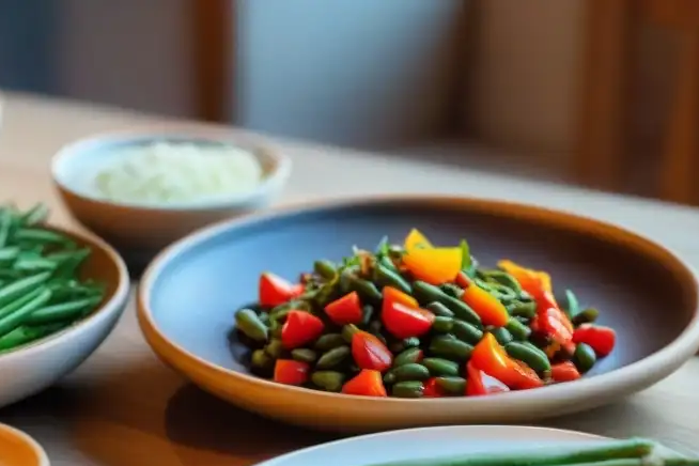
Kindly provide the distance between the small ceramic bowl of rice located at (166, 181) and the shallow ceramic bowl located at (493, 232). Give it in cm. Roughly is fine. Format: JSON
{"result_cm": 17}
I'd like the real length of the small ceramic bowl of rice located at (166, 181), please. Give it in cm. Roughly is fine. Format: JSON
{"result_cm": 12}
